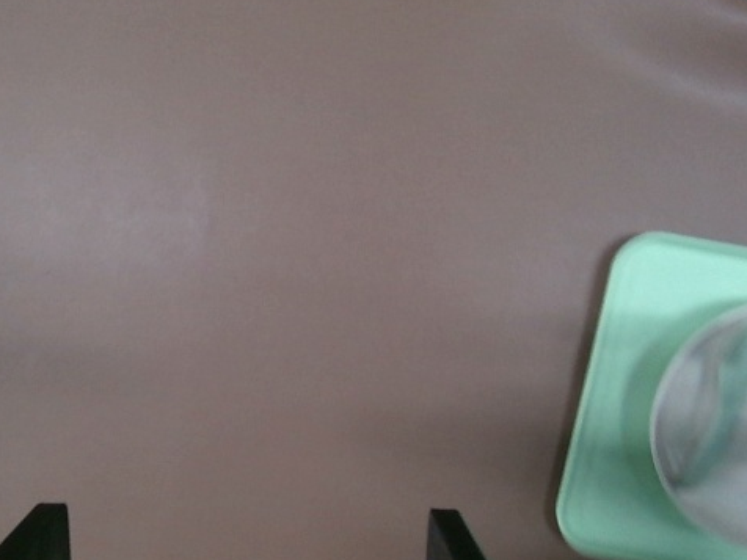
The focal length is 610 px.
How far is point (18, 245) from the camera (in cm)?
52.6
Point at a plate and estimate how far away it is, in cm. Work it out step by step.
Position in the image: (721, 416)
Edges: (717, 319), (717, 538)
Size in pixels = 538 - 319 = 219 px
Real size ≈ 17.3 cm
Distance = focal length · real size / size in pixels = 610 · 17.3 / 219 = 48.2 cm
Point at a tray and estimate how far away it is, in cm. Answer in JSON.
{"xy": [612, 400], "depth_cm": 49.2}
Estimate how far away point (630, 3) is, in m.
0.479
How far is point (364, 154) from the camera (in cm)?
50.0
